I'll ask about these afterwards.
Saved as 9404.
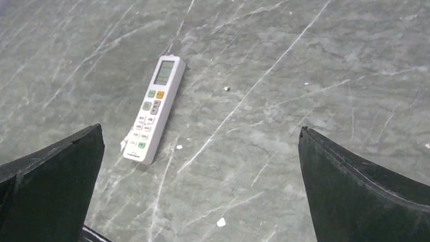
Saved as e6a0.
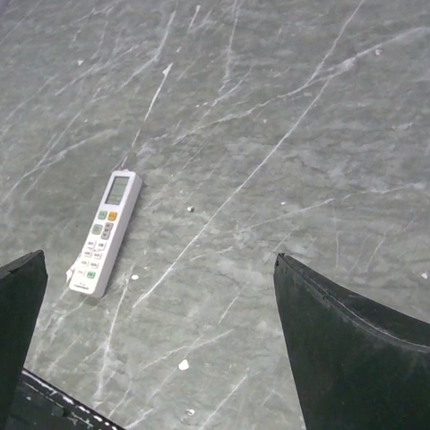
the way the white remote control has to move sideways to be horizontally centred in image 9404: right.
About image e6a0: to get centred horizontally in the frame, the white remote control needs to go right.
